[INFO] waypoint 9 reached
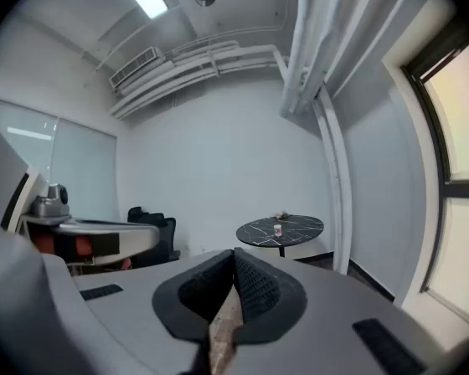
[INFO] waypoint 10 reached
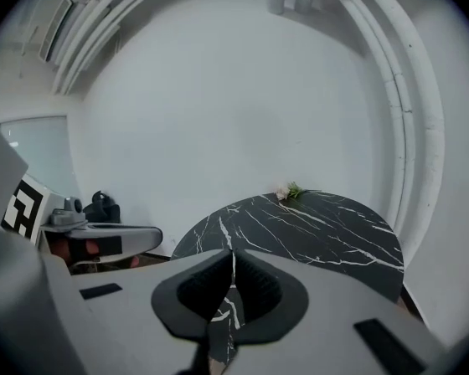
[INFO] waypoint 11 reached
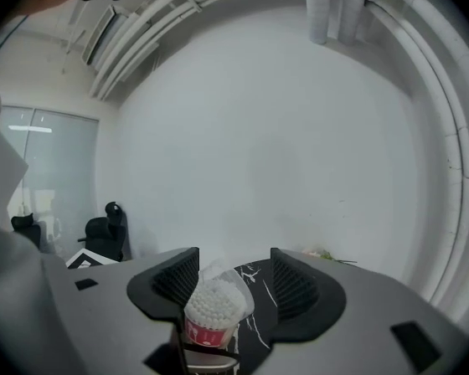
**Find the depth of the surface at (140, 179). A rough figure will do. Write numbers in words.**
One hundred fourteen centimetres

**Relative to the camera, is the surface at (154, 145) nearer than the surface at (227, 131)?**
Nope

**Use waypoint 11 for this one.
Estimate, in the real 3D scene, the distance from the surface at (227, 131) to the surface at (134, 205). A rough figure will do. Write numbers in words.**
One hundred thirty-three centimetres

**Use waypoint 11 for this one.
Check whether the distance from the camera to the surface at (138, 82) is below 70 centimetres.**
Nope

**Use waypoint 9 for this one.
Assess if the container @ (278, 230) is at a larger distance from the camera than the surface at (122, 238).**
Yep

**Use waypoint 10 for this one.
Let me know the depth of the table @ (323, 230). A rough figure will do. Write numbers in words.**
Thirty-nine centimetres

